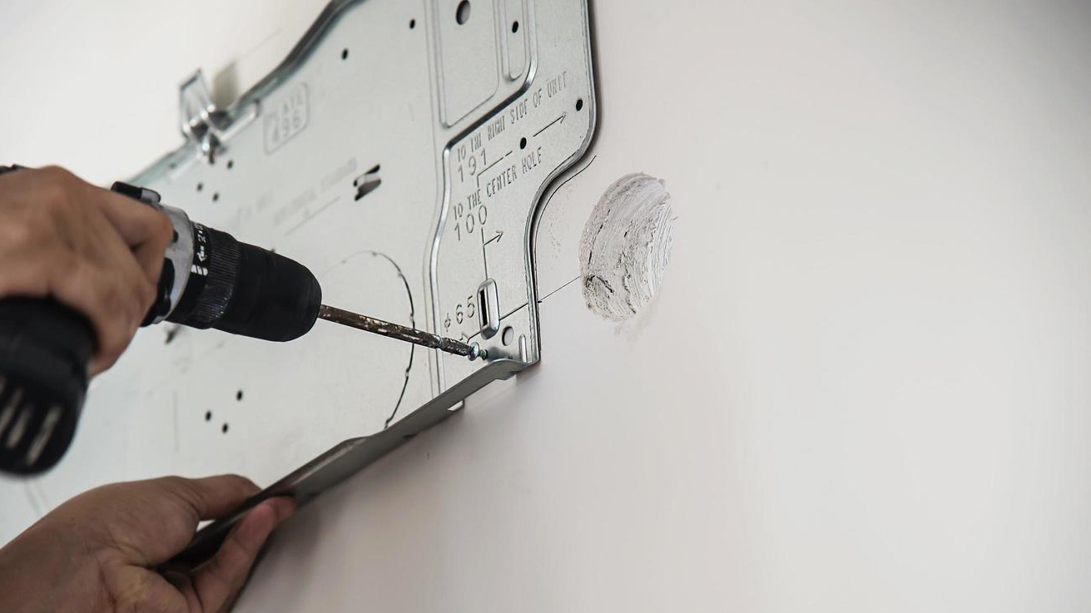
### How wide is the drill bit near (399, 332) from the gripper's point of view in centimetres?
0.6 cm

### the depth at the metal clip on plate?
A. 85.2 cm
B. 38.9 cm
A

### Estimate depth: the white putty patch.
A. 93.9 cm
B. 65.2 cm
B

